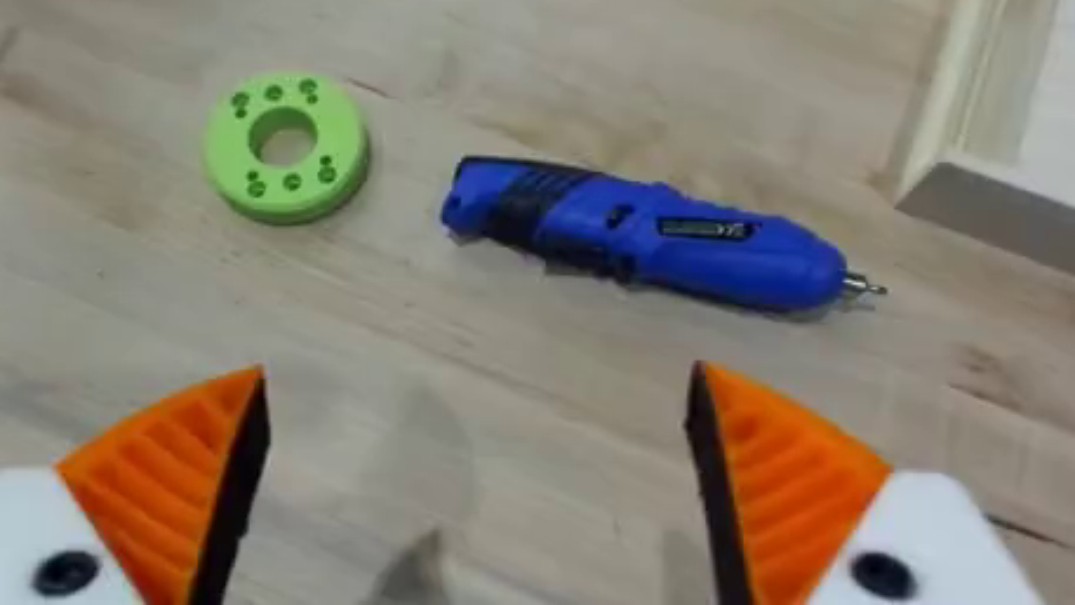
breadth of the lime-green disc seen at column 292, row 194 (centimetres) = 9
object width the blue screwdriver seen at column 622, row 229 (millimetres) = 49
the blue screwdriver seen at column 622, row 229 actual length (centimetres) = 22
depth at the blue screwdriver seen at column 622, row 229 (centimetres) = 43
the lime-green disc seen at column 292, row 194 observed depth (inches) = 18
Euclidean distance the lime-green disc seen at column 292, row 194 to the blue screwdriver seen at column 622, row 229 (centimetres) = 17
